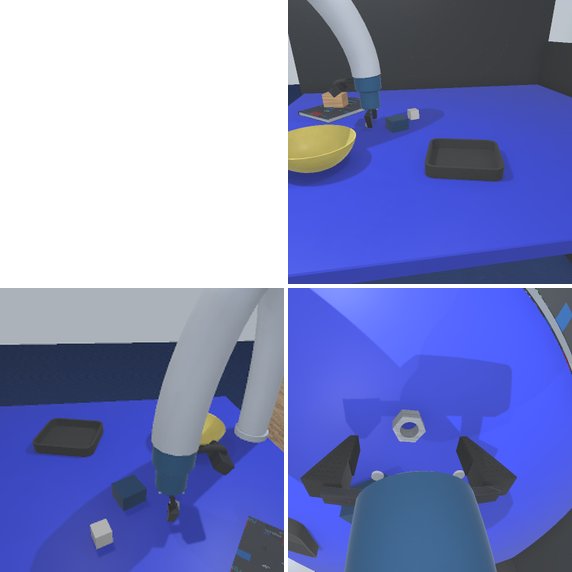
The distance from the camera to the nut at (408, 432) is twelve centimetres.
The distance from the camera to the spot at (388, 347) is nine centimetres.
The distance from the camera to the spot at (547, 416) is fourteen centimetres.
The distance from the camera to the spot at (558, 360) is eleven centimetres.
The distance from the camera to the spot at (398, 356) is nine centimetres.
The distance from the camera to the spot at (322, 550) is twenty-seven centimetres.
Between the spot at (550, 421) and the spot at (492, 326), the one lying at greater depth is the spot at (550, 421).
The nut at (408, 432) lies at a distance from the spot at (388, 347) of about six centimetres.
